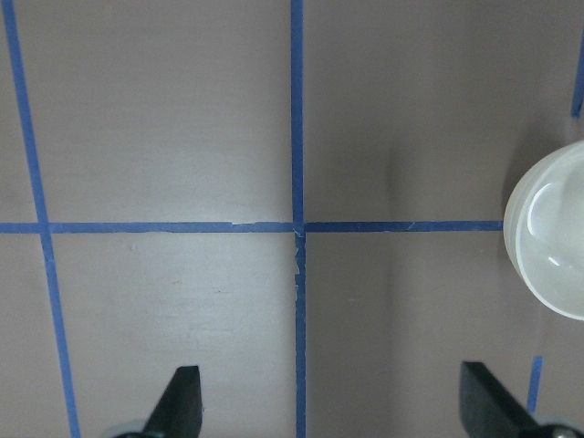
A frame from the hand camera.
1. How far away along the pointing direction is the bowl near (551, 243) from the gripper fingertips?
About 236 mm
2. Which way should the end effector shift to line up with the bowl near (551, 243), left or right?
Right
